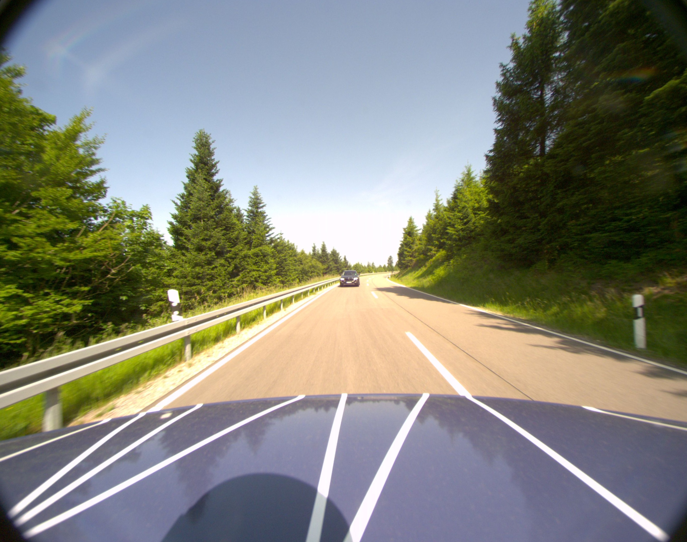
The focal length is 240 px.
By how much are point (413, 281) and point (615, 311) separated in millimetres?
23951

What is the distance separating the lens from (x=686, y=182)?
6.13 metres

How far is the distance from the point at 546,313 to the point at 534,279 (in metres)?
2.79

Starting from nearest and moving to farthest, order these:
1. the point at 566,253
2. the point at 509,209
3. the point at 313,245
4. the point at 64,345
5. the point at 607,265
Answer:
the point at 64,345 < the point at 607,265 < the point at 566,253 < the point at 509,209 < the point at 313,245

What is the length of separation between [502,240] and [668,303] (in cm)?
699

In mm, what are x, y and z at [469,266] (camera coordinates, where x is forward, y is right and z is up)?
(18377, 9480, 539)

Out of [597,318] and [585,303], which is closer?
[597,318]

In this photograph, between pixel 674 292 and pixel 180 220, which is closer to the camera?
pixel 674 292

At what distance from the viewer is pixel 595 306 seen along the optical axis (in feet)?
24.8

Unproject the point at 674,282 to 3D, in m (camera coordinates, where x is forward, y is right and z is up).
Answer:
(6.64, 9.08, -0.25)

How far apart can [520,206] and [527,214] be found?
26.5 inches

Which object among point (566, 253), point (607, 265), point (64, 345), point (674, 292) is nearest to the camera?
point (674, 292)

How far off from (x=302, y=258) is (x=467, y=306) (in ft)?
113

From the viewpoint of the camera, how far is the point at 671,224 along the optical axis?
6.87 m

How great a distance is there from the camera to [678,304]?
5.75 meters

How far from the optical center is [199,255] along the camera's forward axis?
16.9 meters

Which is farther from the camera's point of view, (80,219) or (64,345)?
(64,345)

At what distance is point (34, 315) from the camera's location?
221 inches

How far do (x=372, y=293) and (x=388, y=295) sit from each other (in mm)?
1597

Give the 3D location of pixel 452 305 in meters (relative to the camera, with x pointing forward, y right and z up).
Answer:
(11.23, 5.00, -1.50)

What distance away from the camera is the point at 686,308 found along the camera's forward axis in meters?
5.69

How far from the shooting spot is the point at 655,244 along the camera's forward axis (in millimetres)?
7002

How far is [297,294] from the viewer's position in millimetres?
12919
